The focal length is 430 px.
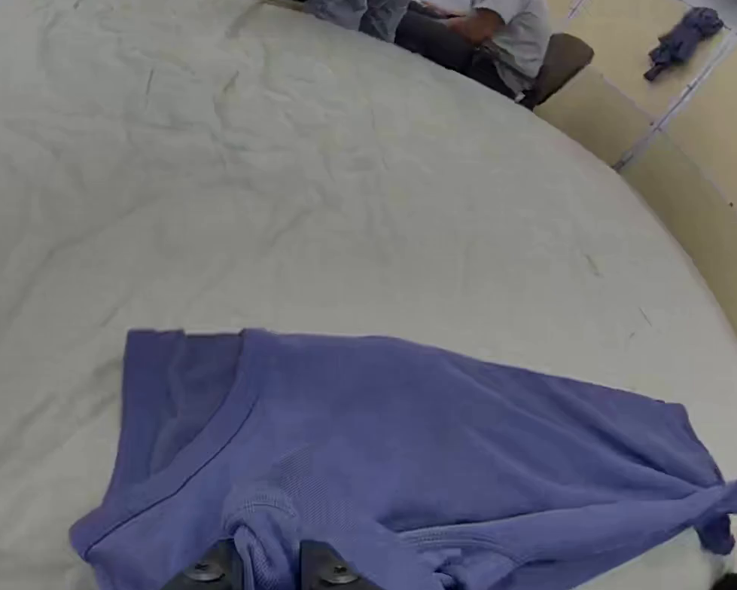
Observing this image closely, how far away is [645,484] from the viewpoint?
1.034 feet

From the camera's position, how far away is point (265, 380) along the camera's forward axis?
0.195 meters

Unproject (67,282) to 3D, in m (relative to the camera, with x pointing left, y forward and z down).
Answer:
(0.168, 0.201, -0.012)

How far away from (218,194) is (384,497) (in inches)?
9.44

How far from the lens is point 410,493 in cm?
19.3

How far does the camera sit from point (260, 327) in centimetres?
24.6

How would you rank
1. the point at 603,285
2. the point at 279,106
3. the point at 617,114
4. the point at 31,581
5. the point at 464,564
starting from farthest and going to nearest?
the point at 617,114, the point at 603,285, the point at 279,106, the point at 464,564, the point at 31,581

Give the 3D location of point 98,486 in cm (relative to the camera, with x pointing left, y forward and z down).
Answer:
(11.6, 14.7, 8.2)

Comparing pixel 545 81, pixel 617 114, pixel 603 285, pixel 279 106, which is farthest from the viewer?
pixel 617 114

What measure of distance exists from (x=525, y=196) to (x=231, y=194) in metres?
0.451

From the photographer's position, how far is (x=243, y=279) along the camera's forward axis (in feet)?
0.862

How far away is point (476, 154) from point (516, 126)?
0.373 meters

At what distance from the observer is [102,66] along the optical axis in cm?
36.4

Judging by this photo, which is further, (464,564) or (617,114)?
(617,114)

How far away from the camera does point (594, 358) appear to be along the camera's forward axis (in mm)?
417

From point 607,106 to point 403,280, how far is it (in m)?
2.189

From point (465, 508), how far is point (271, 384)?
0.120 meters

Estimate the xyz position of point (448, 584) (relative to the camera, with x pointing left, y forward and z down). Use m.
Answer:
(-0.044, 0.171, 0.134)

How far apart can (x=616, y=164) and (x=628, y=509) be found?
2011 mm

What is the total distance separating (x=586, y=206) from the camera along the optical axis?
2.484 ft

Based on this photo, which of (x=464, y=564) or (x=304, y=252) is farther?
(x=304, y=252)

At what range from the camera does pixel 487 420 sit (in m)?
0.252

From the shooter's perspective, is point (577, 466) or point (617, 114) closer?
point (577, 466)
